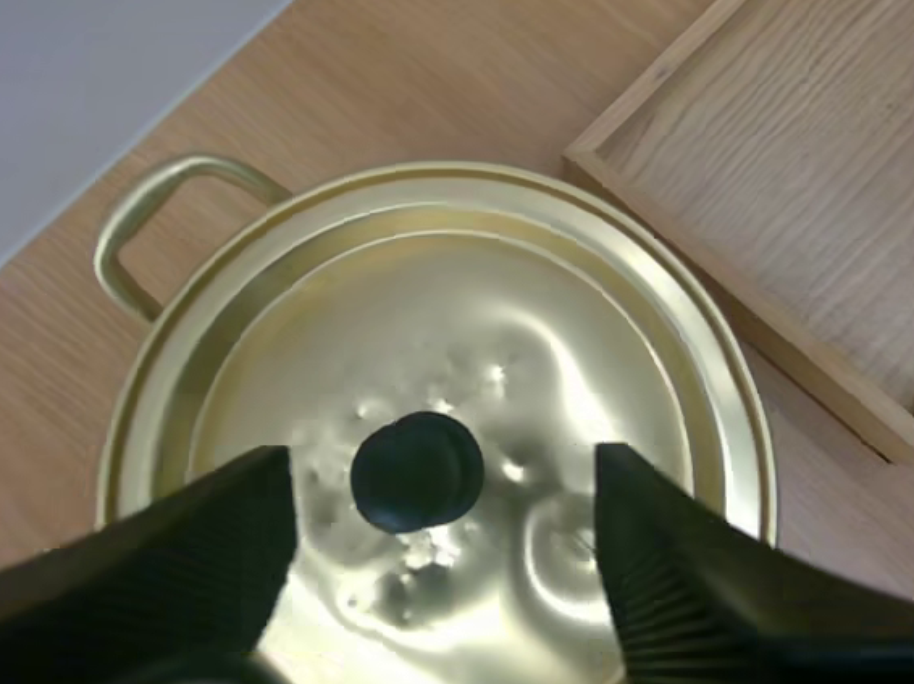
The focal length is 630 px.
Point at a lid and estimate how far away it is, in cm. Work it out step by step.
Pixel: (483, 296)
Opposite edges: (266, 655), (639, 227)
Size in pixels = √((639 - 266)² + (655 - 227)²) = 568 px
Physical size ≈ 14.5 cm
Depth = focal length × physical size / size in pixels = 630 × 14.5 / 568 = 16.1 cm
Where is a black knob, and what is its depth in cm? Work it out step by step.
Pixel: (419, 470)
Opposite edges: (353, 487), (480, 455)
Size in pixels = √((480 - 353)² + (487 - 455)²) = 131 px
Physical size ≈ 3.0 cm
Depth = focal length × physical size / size in pixels = 630 × 3.0 / 131 = 14.4 cm
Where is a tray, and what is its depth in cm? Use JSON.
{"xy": [813, 145], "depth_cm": 23.7}
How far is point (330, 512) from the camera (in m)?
0.157
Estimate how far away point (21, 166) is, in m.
0.268
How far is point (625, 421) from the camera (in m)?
0.160
